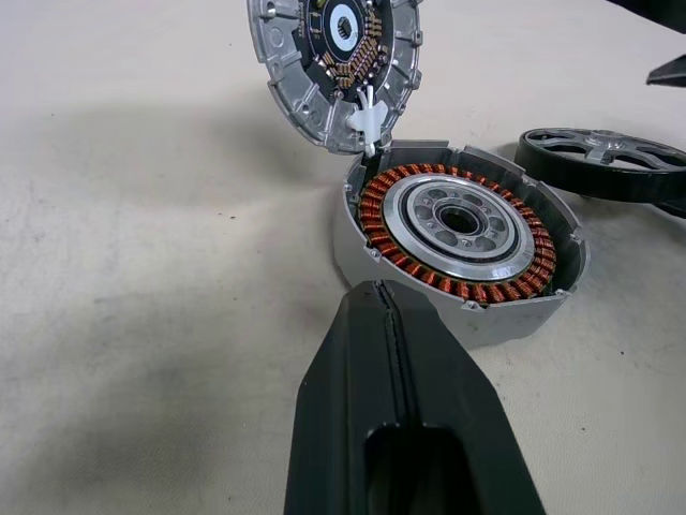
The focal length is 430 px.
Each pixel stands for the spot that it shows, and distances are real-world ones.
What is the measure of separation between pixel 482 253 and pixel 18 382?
15.1cm

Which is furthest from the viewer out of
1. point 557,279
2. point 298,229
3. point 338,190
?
point 338,190

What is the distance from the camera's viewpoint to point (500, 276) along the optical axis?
147 millimetres

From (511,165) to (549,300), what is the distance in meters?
0.078

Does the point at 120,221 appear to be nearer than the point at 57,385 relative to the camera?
No

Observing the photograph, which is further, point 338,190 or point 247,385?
point 338,190

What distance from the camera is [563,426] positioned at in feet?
0.446

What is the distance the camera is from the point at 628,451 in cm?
13.4

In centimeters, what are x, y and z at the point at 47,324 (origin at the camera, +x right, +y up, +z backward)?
(-9.3, -2.2, -13.2)

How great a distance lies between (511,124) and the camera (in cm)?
28.3

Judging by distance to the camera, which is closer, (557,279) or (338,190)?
(557,279)

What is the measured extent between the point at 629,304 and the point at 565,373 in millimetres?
58

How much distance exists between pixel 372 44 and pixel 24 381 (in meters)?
0.170

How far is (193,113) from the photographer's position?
22.8 centimetres

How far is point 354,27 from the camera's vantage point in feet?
0.539

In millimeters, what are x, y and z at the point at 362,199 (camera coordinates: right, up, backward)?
(8, 23, -166)

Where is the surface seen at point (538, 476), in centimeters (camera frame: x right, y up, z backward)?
(5.8, -6.6, -12.4)

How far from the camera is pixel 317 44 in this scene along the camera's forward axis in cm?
15.2

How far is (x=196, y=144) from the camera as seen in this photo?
21.0cm

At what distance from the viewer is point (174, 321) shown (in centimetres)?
14.0

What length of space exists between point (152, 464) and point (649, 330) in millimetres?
189

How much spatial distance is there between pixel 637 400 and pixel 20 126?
0.286 metres

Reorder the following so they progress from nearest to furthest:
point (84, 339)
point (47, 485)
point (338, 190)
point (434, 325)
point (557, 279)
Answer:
point (434, 325), point (47, 485), point (84, 339), point (557, 279), point (338, 190)
